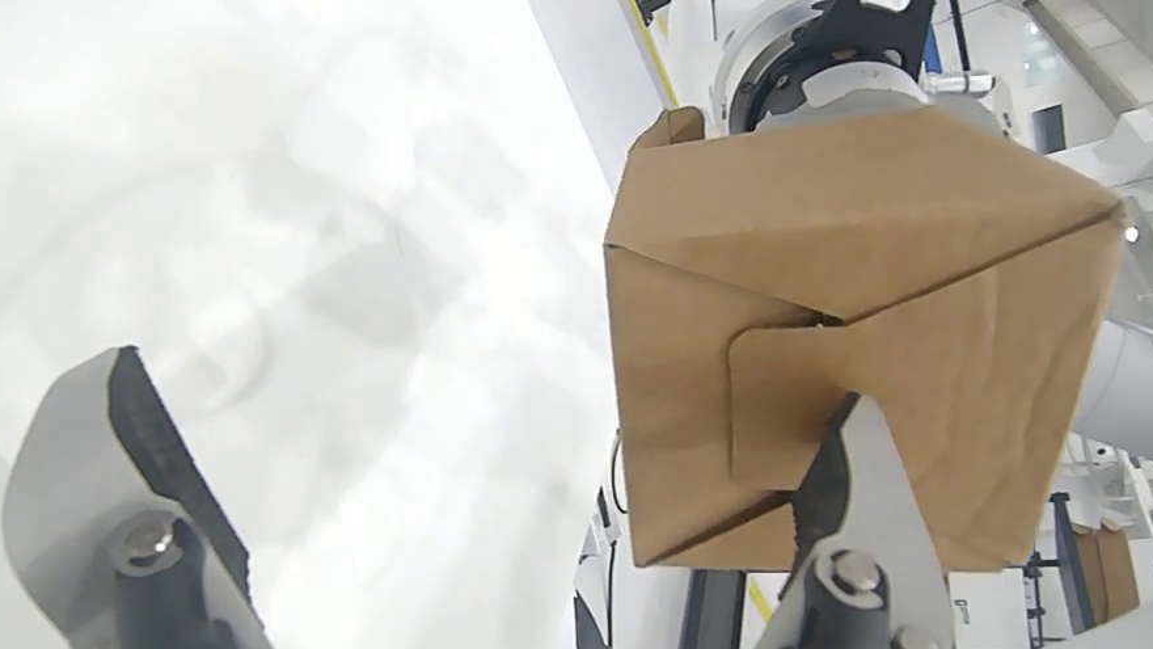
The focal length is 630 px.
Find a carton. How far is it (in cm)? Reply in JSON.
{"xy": [854, 348], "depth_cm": 11.0}
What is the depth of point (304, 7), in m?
0.359
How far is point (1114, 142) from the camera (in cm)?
457.3
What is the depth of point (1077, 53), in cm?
482.9
